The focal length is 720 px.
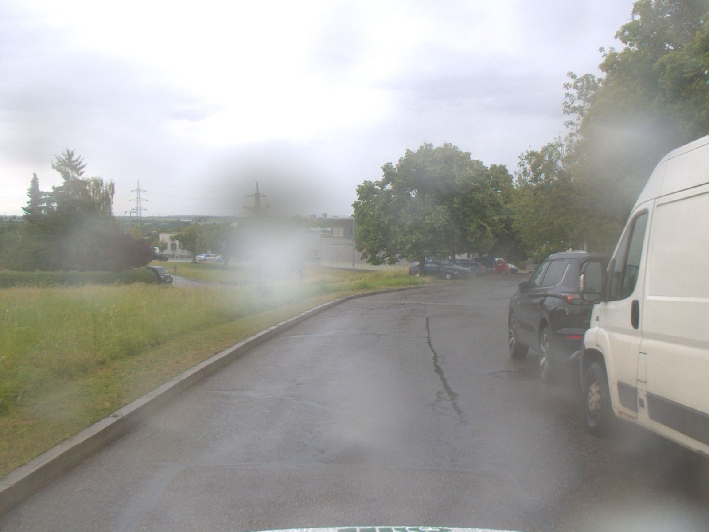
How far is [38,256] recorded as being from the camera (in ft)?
250

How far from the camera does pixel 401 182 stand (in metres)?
46.9

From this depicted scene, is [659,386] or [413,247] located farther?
[413,247]

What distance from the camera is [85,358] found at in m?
8.88

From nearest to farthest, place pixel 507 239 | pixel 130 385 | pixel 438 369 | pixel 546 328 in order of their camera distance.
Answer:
pixel 130 385
pixel 546 328
pixel 438 369
pixel 507 239

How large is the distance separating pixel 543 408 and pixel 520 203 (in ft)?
54.6

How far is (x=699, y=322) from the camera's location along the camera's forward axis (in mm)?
4776

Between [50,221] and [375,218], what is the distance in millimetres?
45293

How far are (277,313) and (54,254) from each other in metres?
63.4

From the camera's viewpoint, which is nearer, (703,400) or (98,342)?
(703,400)

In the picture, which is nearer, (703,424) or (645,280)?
(703,424)

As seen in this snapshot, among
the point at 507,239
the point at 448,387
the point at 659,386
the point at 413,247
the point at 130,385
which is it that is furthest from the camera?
the point at 507,239

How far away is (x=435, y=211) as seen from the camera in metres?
47.6

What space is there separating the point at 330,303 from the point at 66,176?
61720 mm

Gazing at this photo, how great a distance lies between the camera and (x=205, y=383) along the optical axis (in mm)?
9130

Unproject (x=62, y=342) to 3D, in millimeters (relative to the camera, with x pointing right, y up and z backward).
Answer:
(-3696, -921, -9080)

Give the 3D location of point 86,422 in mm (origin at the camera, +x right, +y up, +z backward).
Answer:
(-2367, -1315, -6343)

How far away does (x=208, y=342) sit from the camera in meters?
12.2

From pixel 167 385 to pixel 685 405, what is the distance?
5.54 meters

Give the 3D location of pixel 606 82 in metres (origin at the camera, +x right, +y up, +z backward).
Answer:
(3.66, 2.53, -10.35)

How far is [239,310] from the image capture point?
56.6ft

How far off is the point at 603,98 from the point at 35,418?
9.49 metres

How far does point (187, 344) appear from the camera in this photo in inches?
466
